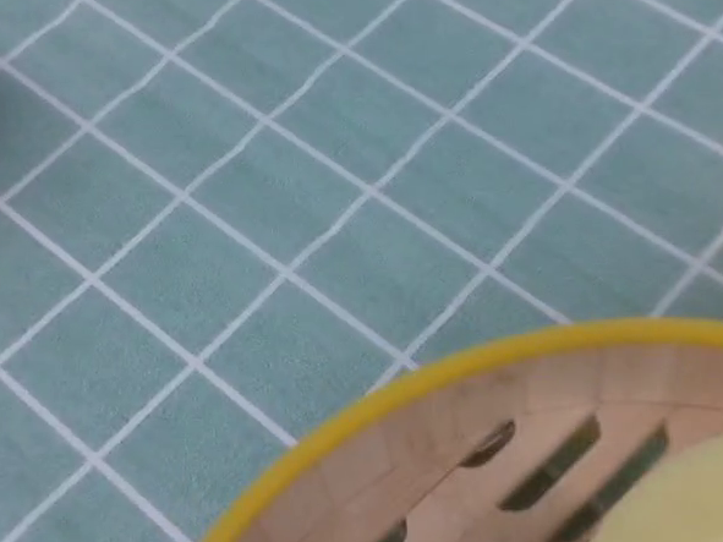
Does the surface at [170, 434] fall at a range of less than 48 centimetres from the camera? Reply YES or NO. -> YES
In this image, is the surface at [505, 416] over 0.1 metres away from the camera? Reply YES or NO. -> YES
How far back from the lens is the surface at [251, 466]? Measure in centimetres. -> 30.4 centimetres, roughly.
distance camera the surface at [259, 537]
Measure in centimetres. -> About 24.0 centimetres.
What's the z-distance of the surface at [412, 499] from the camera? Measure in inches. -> I'd estimate 10.4 inches.
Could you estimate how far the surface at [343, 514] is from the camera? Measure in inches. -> Close to 10.4 inches.
